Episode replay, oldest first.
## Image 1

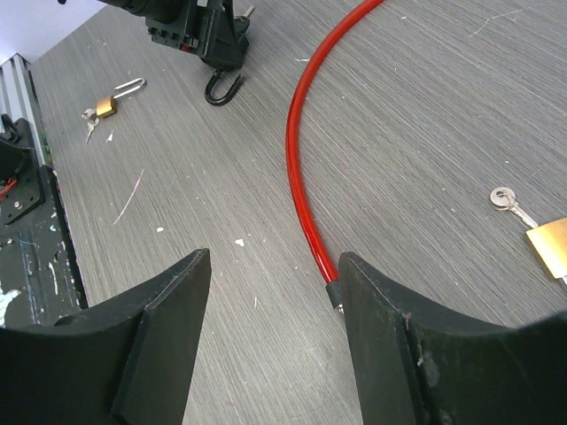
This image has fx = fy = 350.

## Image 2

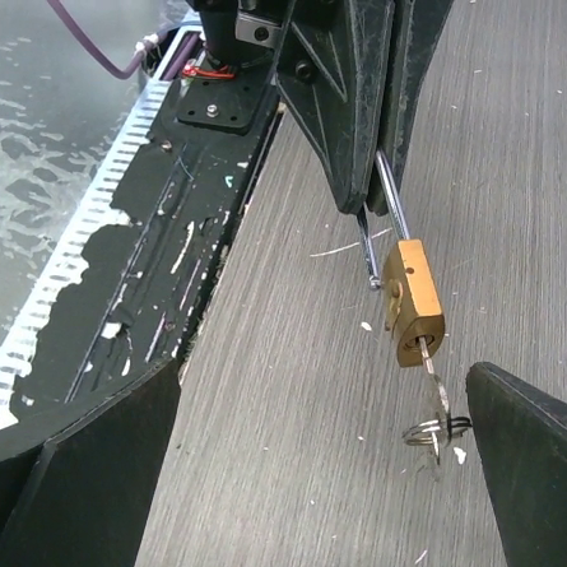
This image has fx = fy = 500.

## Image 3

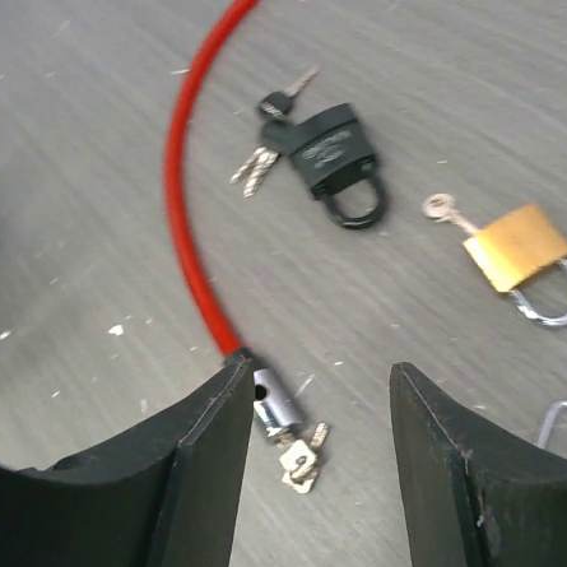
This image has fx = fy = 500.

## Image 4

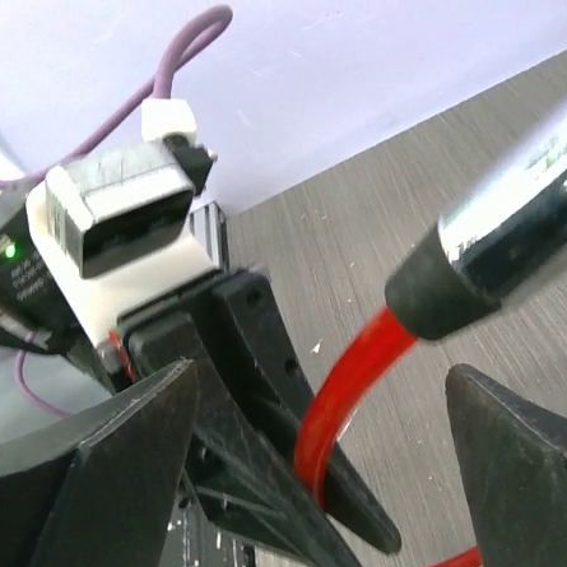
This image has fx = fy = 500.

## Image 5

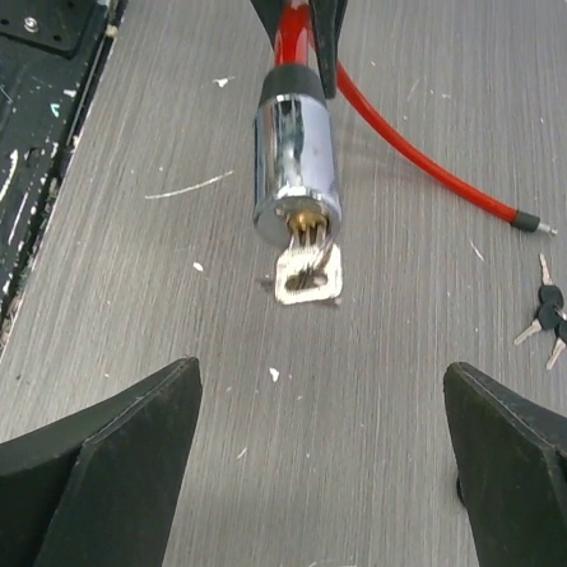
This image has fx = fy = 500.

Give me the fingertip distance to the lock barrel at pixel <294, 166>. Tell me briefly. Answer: Around 5.9 centimeters, I'd say.
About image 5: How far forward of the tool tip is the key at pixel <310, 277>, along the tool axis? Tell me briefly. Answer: About 0.7 centimeters along the axis.
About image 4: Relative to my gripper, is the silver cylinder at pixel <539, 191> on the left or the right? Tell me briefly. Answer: Right, I think.
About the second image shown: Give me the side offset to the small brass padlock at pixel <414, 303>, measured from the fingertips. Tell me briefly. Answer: Maybe 2.5 centimeters to the right.
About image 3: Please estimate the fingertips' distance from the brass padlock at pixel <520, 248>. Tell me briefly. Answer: Approximately 18.2 centimeters.
